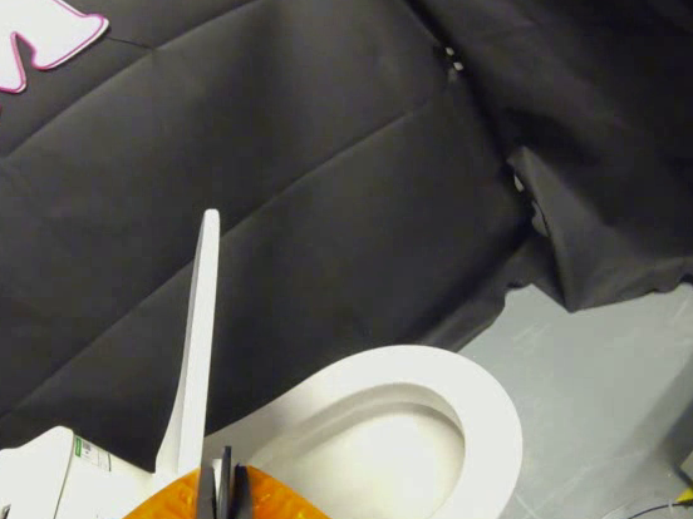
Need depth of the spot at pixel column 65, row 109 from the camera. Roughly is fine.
51 centimetres

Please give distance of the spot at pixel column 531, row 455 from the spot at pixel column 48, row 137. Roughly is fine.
103 centimetres

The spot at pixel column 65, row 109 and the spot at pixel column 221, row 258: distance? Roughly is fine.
40 centimetres

